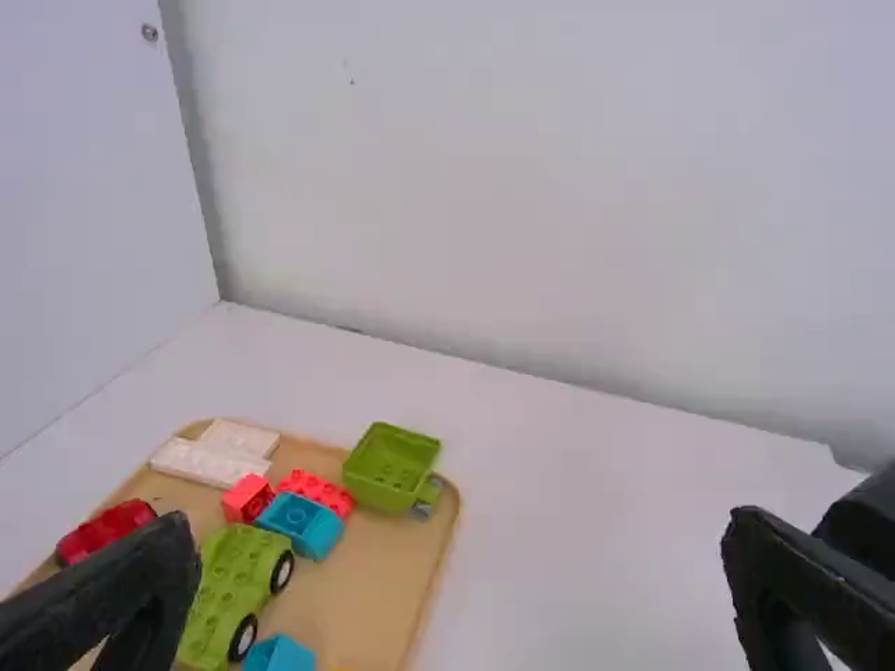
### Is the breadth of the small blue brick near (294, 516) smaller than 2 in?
yep

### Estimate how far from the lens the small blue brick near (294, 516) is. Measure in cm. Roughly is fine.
about 41 cm

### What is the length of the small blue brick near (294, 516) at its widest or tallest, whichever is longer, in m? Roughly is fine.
about 0.06 m

